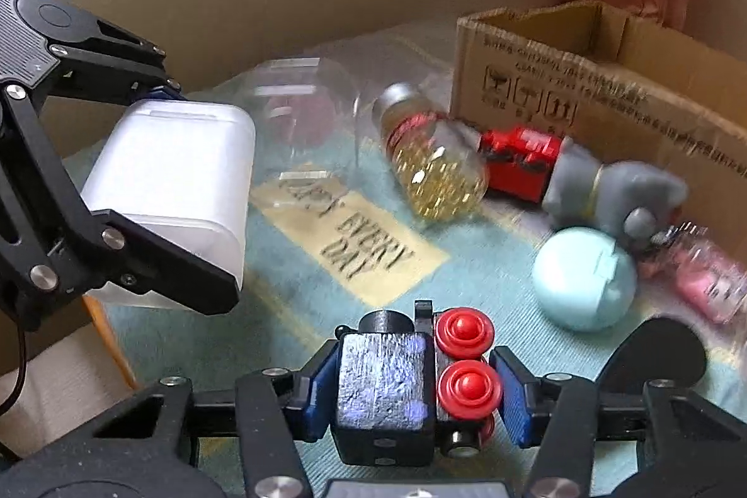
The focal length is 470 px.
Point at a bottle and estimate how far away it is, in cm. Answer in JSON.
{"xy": [439, 172], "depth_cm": 24.2}
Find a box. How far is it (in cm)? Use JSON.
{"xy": [593, 73], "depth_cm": 24.8}
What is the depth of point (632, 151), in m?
0.255
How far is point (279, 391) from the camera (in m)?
0.101
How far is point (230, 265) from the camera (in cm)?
13.8
